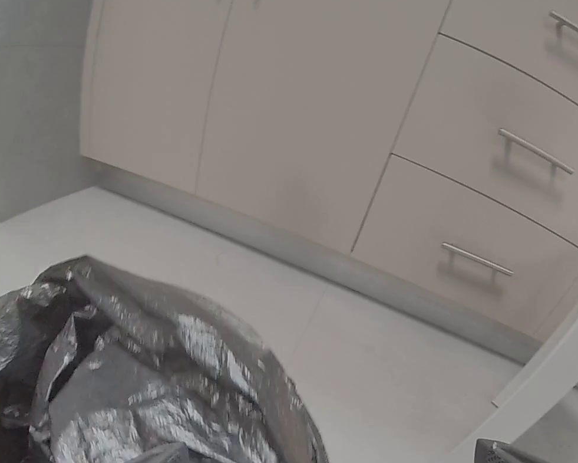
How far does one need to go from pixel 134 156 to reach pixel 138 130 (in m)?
0.07

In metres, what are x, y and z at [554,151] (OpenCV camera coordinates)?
(0.443, -0.160, 0.411)

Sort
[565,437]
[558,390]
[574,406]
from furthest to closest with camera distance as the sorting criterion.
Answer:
[574,406]
[565,437]
[558,390]

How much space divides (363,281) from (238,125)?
1.421ft

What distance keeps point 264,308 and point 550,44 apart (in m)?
0.69

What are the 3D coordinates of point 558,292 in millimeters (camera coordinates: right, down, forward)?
(543, 99, 467)

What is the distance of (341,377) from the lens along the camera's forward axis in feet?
1.53

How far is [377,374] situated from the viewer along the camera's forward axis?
1.592 feet

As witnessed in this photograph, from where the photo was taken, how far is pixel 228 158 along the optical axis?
647 mm

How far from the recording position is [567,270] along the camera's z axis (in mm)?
450

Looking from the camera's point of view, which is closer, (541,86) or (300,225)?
(541,86)

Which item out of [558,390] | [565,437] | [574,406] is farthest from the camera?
[574,406]

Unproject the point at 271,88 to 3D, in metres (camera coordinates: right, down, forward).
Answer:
(-0.036, -0.268, 0.566)

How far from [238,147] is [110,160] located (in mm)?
391

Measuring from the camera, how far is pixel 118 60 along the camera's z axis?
65.7 centimetres

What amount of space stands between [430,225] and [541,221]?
211 millimetres

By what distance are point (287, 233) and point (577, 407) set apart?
87.0 cm

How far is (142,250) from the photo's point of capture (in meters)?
0.66

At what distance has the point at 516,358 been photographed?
0.60 m

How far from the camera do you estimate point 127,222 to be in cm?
74.8

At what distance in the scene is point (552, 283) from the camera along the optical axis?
1.536ft

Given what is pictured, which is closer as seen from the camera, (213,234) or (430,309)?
(430,309)
